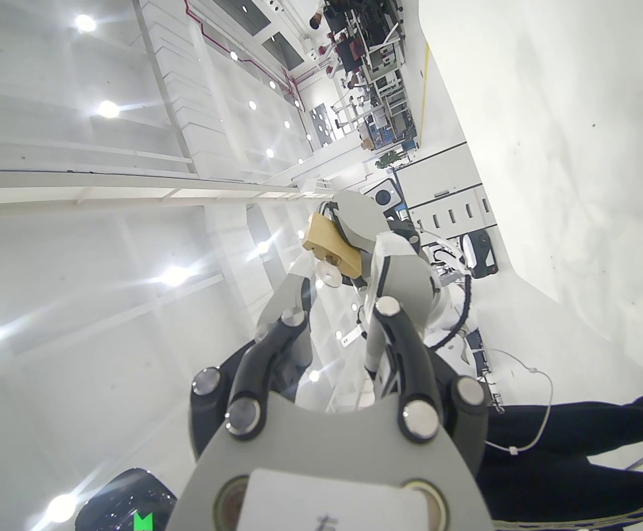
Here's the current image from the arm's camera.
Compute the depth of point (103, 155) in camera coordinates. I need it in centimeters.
288.8

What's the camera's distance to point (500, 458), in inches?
26.6

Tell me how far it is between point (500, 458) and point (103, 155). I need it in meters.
4.493

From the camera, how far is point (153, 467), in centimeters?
253.1

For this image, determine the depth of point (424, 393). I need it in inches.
2.8

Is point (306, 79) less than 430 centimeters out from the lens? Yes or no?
No

